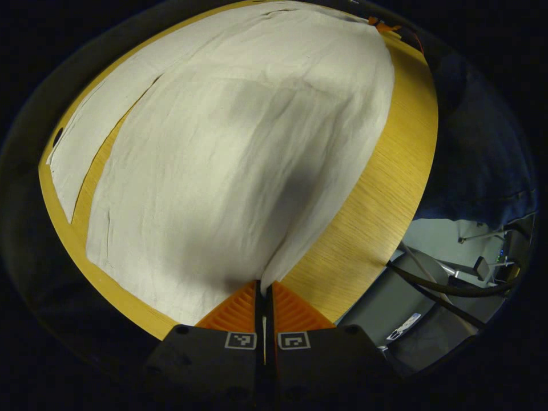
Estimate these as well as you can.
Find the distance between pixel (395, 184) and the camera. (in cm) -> 12.2 cm
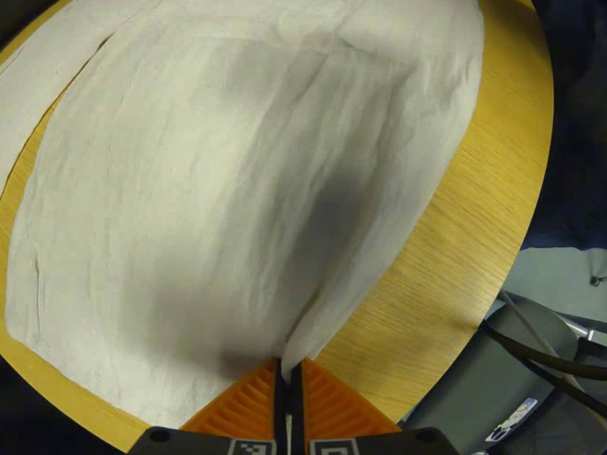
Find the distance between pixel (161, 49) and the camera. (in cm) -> 12.2 cm
